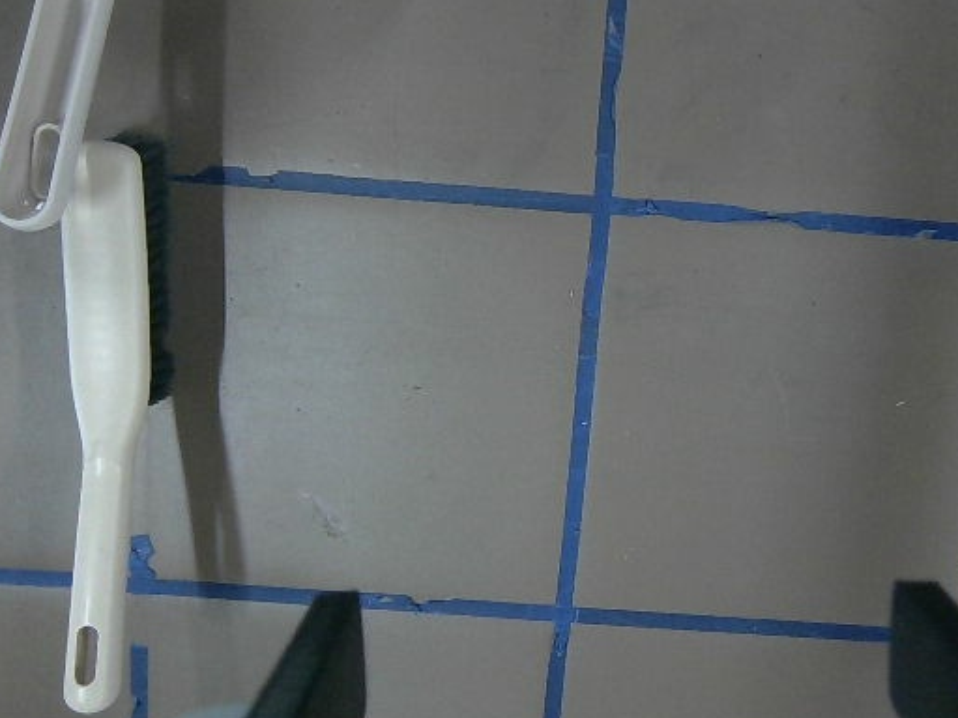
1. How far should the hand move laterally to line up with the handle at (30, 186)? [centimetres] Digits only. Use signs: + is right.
-24.4
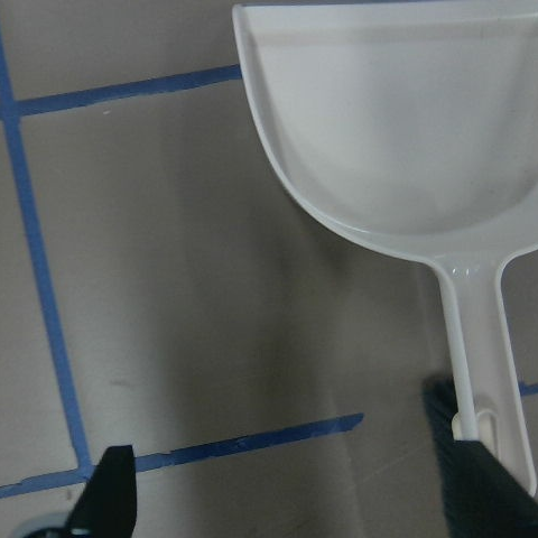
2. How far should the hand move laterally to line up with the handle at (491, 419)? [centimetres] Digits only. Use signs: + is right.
11.2
